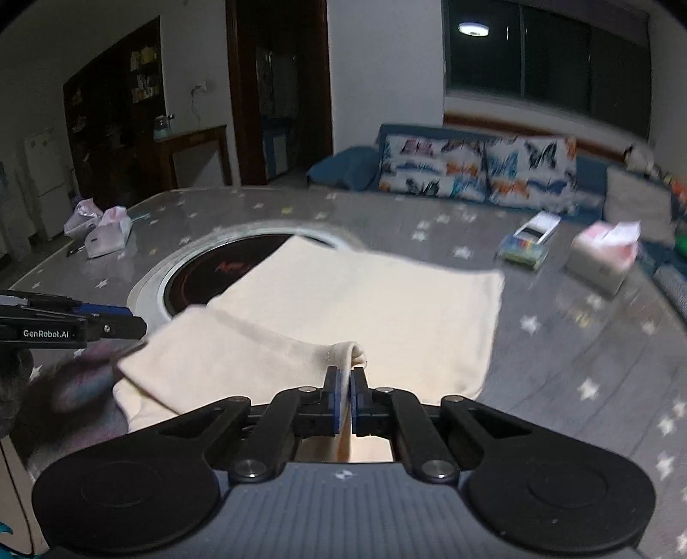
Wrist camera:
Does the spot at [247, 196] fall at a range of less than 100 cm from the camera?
yes
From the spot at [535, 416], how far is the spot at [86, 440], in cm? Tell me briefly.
It comes to 35.7 cm.
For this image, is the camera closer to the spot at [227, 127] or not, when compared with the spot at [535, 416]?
no
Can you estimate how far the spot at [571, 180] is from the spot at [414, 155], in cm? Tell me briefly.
Approximately 101.0 cm.
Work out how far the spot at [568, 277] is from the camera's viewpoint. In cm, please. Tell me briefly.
About 35.3 cm.
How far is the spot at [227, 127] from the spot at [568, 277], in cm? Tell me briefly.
Roughly 268.8 cm.
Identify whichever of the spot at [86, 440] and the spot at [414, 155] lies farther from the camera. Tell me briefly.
The spot at [414, 155] is deeper.
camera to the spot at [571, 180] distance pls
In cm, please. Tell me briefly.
About 148.0 cm.
